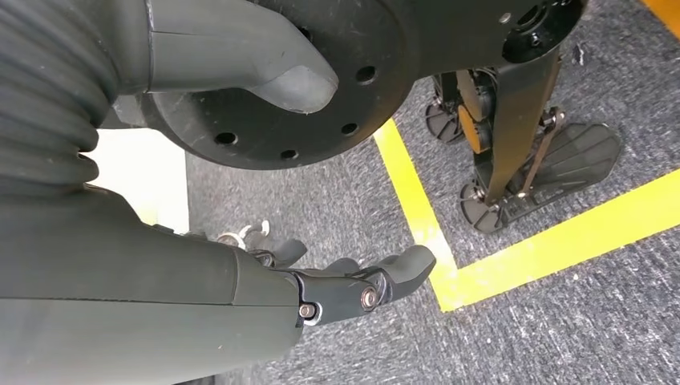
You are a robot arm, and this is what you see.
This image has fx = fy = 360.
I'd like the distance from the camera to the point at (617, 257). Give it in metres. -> 0.551 metres
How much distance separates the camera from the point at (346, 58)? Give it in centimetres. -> 14.2 centimetres
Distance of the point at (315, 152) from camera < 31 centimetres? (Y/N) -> Y
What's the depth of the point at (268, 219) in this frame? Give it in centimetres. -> 118.7 centimetres
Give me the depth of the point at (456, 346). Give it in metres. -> 0.709 metres
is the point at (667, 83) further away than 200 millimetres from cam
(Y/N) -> Y
